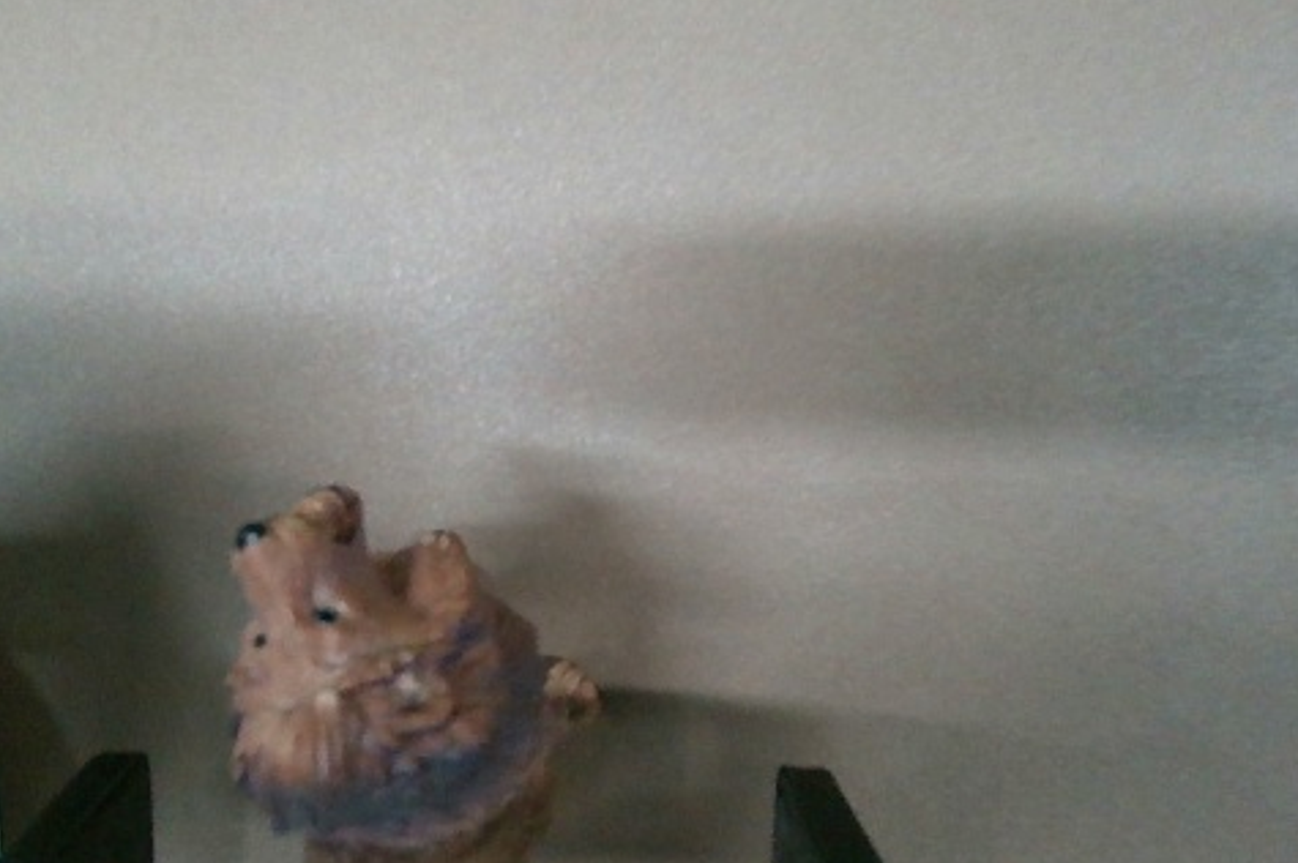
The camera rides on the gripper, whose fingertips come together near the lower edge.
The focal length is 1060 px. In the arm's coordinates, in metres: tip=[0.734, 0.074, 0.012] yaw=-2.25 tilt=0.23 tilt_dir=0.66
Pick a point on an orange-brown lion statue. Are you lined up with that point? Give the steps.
Orange-brown lion statue: pixel (392, 757)
Where the gripper would land: (464, 826)
Error right in the picture: about 0.010 m, after correcting for the viewing angle (in raw pixels, the point is left of the landing spot)
Error up in the picture: about 0.031 m
Picture right, in the arm's axes = (cos(yaw), sin(yaw)) = (cos(-2.25), sin(-2.25)) = (-0.628, -0.778)
Picture up, in the arm's axes = (-sin(yaw), cos(yaw)) = (0.778, -0.628)
Move = error right * picture right + error up * picture up = 0.010 * (-0.628, -0.778) + 0.031 * (0.778, -0.628) = (0.018, -0.027) m
Target = tip + move = (0.734, 0.074) + (0.018, -0.027) = (0.752, 0.047) m
Distance to move = sqrt(0.018^2 + (-0.027)^2) = 0.032 m
Lined up (within 0.02 m)? 0.032 >= 0.02, so no
